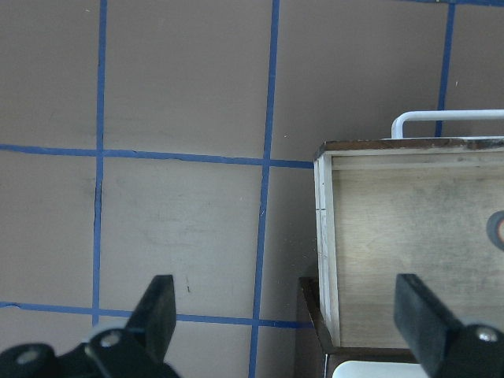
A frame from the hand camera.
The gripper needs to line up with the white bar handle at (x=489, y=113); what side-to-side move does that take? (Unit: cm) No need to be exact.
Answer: That's 23 centimeters right.
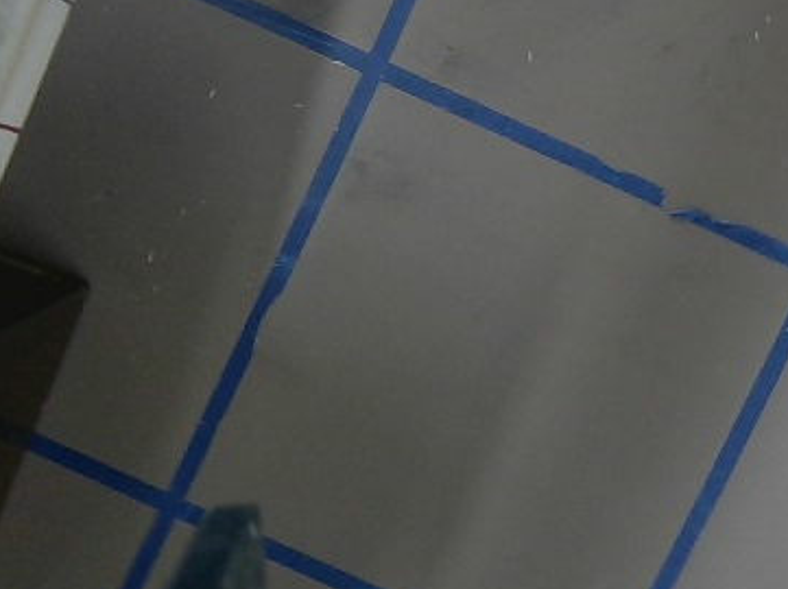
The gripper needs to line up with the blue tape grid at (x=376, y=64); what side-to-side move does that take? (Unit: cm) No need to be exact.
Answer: That's 7 centimeters left.
